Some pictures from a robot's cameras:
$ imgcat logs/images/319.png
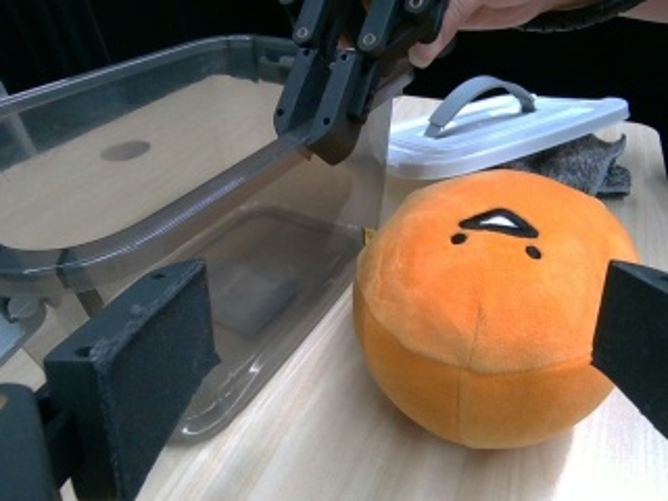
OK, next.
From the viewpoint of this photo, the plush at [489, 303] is 14.8 cm away.
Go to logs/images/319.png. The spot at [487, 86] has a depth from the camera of 39.4 cm.
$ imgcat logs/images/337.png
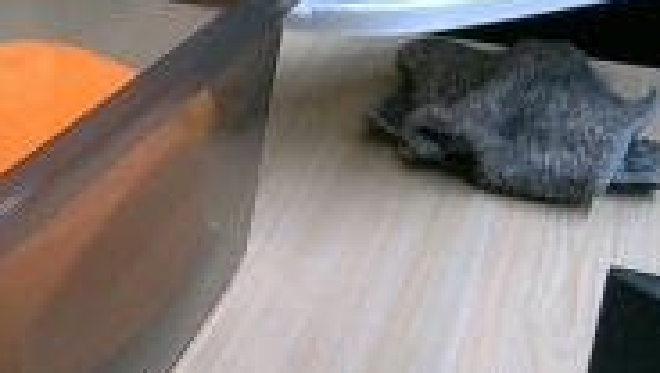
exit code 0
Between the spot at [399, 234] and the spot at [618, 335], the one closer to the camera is the spot at [618, 335].
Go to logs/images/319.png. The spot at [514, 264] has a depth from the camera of 15.1 cm.
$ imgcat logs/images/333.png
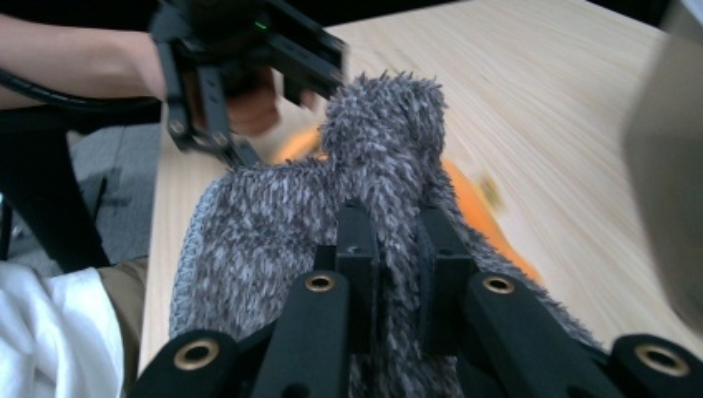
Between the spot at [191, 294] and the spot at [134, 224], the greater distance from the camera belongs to the spot at [134, 224].
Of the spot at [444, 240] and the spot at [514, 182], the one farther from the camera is the spot at [514, 182].
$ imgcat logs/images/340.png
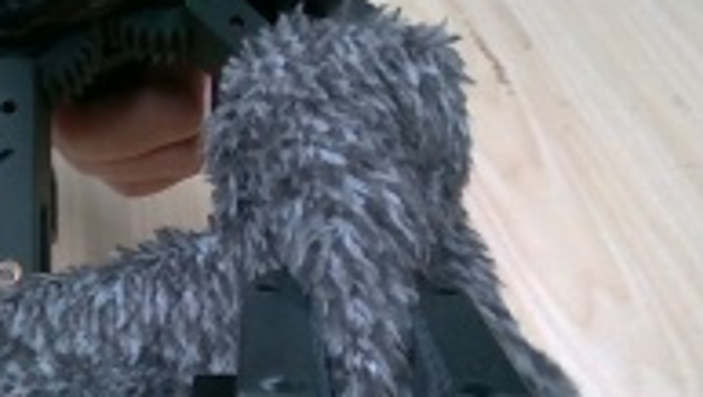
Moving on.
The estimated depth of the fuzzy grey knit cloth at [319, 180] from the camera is 9.8 cm.
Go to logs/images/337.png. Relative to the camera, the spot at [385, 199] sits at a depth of 39.5 cm.
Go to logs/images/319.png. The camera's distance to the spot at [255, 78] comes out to 33.3 cm.
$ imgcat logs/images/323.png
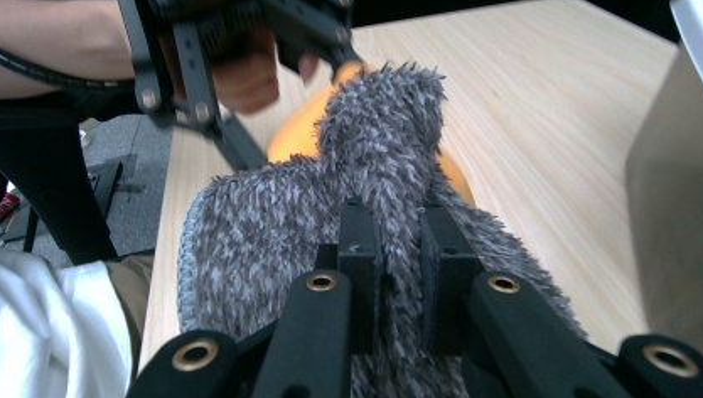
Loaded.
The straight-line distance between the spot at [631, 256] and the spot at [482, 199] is 10.4 cm.
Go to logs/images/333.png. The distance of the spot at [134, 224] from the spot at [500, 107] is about 119.9 cm.
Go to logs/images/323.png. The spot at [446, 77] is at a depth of 41.8 cm.
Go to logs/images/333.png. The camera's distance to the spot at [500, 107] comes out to 35.4 cm.
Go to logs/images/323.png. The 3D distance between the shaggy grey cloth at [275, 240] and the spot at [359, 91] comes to 5.0 cm.
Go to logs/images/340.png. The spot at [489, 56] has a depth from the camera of 41.7 cm.
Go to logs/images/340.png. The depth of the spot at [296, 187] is 9.8 cm.
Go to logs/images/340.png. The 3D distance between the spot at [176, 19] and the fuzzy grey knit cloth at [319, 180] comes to 8.5 cm.
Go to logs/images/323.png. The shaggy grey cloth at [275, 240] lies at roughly 9.2 cm from the camera.
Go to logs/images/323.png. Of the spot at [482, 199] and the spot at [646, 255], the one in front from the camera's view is the spot at [646, 255].
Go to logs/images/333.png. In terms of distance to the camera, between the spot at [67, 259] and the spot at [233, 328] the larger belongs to the spot at [67, 259].
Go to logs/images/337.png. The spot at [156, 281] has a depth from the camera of 23.9 cm.
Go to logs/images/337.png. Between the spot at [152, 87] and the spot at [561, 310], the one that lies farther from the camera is the spot at [561, 310].
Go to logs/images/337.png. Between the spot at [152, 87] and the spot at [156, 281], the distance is 7.4 cm.
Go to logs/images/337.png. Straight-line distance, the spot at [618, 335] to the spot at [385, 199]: 30.8 cm.
